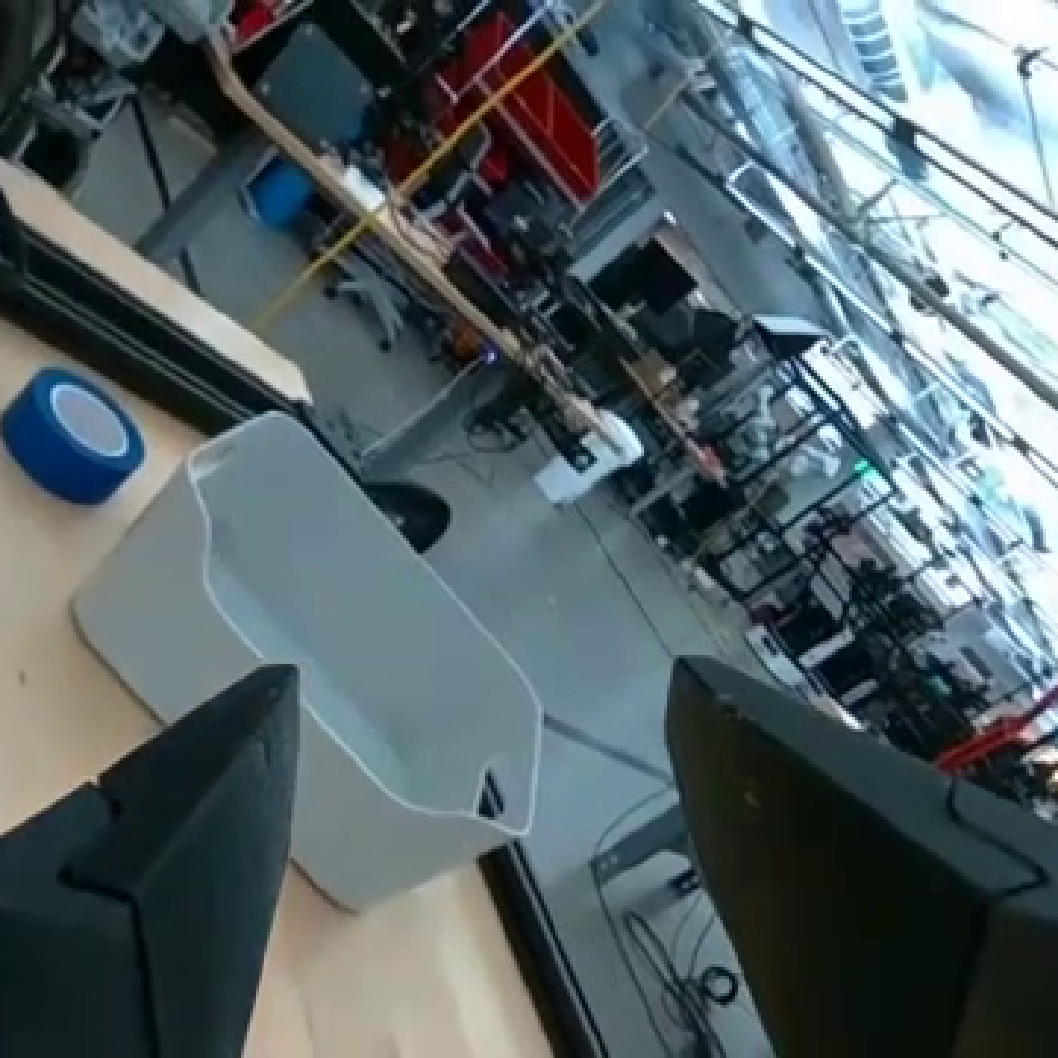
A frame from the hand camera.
* **grip width for the blue roll @ (69, 430):** 2.3 inches
* **the white bin @ (263, 571) observed depth:** 18.9 inches
